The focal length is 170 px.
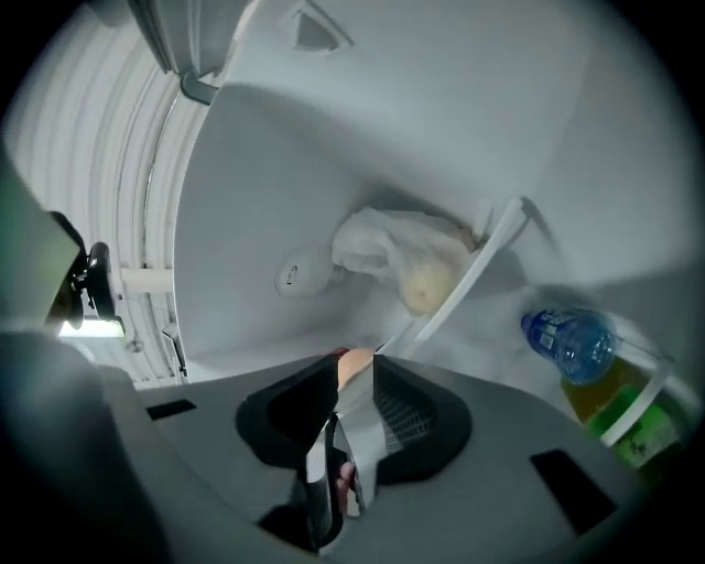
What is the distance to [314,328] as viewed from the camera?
429mm

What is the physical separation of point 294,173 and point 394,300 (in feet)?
1.09

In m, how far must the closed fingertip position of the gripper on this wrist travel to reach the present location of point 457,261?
0.18

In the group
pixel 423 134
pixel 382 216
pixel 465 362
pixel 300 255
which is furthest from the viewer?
pixel 465 362

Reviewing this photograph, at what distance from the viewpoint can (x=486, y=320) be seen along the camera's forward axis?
0.29m

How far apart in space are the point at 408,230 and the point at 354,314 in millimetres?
314

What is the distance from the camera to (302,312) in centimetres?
35.3

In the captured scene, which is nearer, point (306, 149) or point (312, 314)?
point (306, 149)

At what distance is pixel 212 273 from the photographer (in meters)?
0.18

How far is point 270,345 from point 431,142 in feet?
1.41

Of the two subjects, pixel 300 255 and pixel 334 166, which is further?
pixel 300 255

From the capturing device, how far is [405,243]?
21.7 cm

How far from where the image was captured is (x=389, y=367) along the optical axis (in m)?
0.08

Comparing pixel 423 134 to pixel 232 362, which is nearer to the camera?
pixel 423 134

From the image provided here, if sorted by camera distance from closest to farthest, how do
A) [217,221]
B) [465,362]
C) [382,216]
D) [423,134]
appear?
[423,134] < [217,221] < [382,216] < [465,362]

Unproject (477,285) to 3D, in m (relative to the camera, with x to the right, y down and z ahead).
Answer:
(0.257, 0.016, 0.302)

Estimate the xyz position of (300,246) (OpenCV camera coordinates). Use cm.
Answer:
(-8.3, -4.9, 24.5)

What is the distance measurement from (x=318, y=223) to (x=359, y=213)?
6.5 cm

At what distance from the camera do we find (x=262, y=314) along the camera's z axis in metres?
0.28

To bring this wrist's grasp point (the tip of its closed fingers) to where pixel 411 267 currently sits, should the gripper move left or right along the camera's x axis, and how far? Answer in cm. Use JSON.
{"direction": "right", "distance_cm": 8.5}

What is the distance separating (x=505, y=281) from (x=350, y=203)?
1.085 ft

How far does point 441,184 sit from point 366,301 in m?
0.34

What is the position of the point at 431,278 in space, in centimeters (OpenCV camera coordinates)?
(10.0, 0.0, 20.6)

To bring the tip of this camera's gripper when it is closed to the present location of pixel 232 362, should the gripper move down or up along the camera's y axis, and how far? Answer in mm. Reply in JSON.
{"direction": "down", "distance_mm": 114}

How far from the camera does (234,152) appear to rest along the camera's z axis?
4.80 inches

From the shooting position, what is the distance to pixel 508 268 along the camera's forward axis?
25.6 centimetres

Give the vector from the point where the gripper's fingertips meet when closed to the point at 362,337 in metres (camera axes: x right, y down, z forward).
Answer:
(0.032, 0.116, 0.351)
